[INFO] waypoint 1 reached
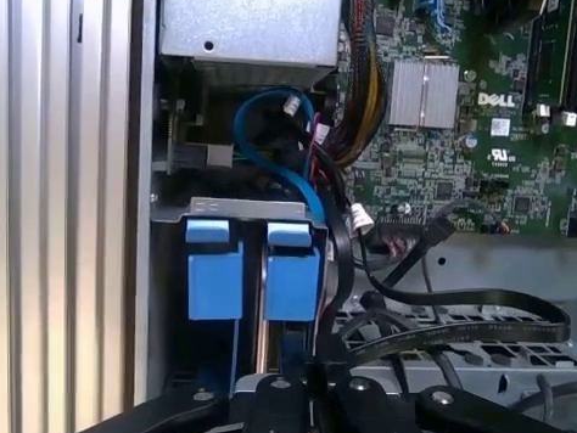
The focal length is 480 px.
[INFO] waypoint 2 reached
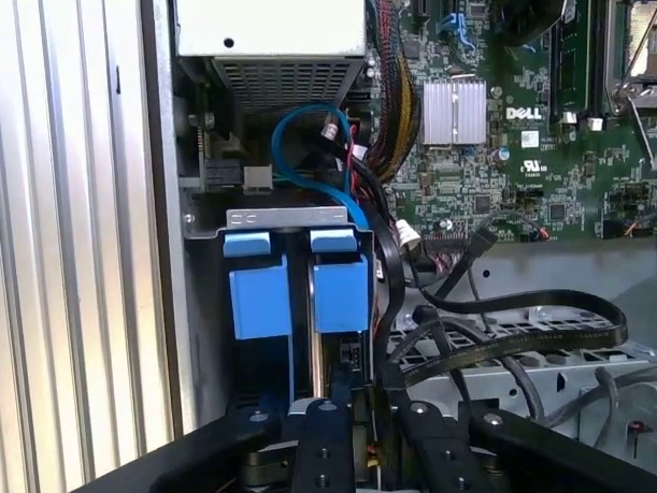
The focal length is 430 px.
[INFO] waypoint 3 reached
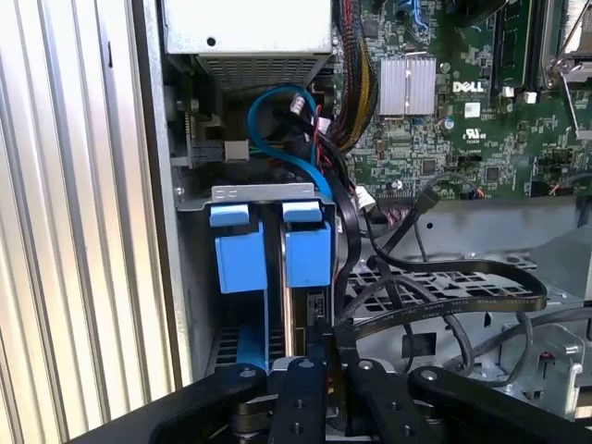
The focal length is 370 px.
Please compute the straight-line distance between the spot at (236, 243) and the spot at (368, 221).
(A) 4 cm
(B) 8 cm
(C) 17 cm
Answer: C
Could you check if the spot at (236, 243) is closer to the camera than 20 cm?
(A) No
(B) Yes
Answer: B
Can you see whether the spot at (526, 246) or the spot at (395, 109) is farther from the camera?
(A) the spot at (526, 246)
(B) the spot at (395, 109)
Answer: A
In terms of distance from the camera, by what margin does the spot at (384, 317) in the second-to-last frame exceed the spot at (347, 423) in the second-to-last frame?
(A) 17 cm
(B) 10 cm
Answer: B
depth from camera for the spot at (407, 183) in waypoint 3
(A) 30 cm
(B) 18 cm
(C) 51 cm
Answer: A
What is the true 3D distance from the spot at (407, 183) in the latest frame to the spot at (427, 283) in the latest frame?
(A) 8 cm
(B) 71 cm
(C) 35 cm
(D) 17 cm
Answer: A
